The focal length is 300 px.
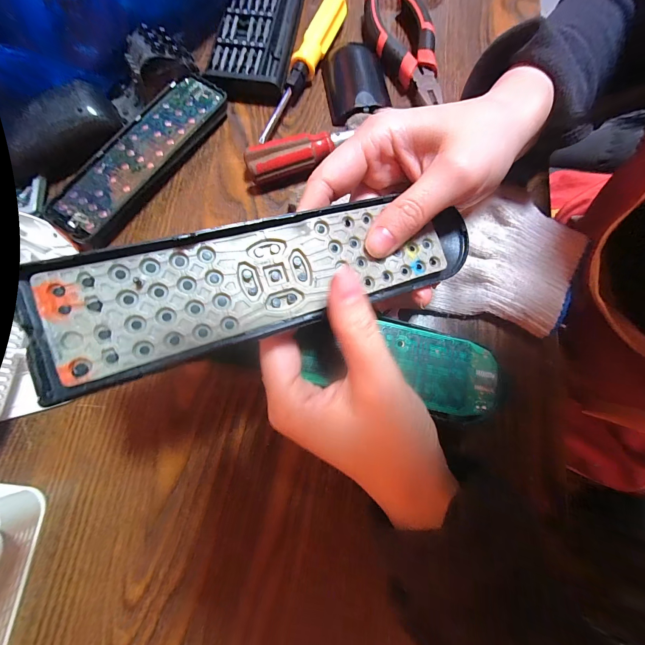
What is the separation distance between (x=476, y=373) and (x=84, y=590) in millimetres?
244

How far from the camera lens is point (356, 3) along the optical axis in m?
0.276

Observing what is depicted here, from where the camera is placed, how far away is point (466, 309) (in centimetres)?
19.8

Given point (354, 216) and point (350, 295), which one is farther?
point (354, 216)

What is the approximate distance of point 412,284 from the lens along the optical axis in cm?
14.8

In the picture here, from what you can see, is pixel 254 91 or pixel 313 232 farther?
pixel 254 91

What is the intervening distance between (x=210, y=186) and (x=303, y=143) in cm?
7.8

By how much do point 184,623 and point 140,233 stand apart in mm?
239

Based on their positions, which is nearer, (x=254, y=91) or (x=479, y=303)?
(x=479, y=303)

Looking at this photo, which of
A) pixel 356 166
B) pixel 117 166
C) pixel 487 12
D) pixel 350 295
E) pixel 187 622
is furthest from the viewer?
pixel 487 12

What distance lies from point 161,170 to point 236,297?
6.48 inches

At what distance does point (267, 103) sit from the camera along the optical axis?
24.7cm

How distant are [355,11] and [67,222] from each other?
0.305 metres

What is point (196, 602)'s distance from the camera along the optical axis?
16.2 cm

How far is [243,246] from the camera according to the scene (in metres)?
0.128

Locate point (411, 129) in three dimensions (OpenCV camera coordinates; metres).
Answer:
(0.041, -0.087, 0.133)

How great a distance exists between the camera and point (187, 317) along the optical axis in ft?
0.386

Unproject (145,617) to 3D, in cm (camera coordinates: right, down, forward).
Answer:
(-9.5, 15.8, 16.1)

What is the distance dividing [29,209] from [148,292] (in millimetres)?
186

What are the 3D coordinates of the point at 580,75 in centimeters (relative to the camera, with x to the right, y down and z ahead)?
(13.6, -12.9, 15.4)

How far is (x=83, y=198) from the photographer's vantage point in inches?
8.23

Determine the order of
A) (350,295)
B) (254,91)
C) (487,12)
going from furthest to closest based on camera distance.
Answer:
(487,12) → (254,91) → (350,295)

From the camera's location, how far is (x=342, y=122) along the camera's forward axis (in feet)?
0.775
